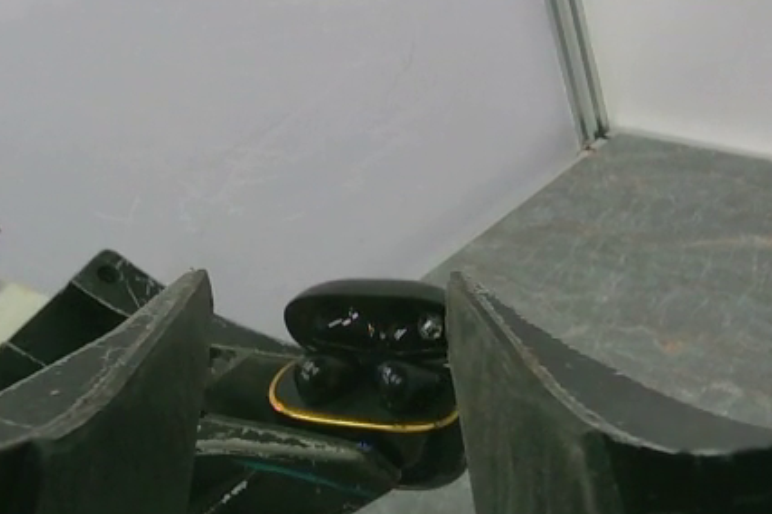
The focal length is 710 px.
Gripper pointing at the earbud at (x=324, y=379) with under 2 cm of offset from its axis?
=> no
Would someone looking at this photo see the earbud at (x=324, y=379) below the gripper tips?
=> yes
